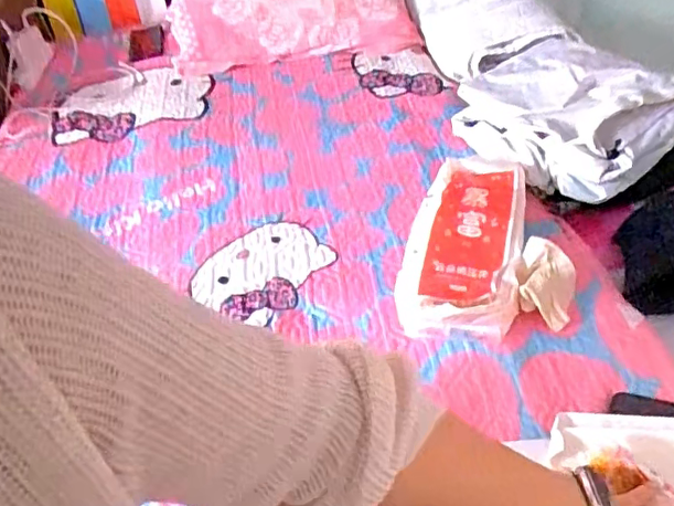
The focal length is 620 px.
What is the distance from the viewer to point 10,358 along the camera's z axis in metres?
0.178

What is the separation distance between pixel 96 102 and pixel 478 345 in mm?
842

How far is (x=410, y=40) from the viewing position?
48.69 inches

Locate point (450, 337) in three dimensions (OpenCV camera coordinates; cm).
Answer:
(12.8, 9.5, 69.3)

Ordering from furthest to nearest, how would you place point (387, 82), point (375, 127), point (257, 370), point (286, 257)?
1. point (387, 82)
2. point (375, 127)
3. point (286, 257)
4. point (257, 370)

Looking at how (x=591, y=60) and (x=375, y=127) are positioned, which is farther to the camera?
(x=375, y=127)

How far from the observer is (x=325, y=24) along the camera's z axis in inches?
48.27

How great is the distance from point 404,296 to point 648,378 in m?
0.283

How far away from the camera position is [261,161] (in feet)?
3.365

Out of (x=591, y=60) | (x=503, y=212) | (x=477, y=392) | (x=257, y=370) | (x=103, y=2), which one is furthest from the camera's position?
(x=103, y=2)

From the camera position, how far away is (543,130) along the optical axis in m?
0.864

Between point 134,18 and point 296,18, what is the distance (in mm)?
467

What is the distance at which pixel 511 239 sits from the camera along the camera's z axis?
743 mm

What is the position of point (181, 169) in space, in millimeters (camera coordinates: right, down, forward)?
(-239, -129, 987)

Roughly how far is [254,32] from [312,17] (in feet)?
0.427

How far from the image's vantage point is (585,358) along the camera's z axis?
2.196 feet

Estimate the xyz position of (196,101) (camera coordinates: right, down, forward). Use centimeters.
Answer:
(-25.0, -27.3, 113.9)

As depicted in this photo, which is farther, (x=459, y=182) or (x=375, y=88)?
(x=375, y=88)

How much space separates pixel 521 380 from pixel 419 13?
913 mm

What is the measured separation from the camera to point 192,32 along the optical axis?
4.012ft

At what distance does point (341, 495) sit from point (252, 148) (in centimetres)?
77.8

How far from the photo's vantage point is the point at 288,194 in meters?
0.962

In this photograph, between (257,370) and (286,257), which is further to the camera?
(286,257)
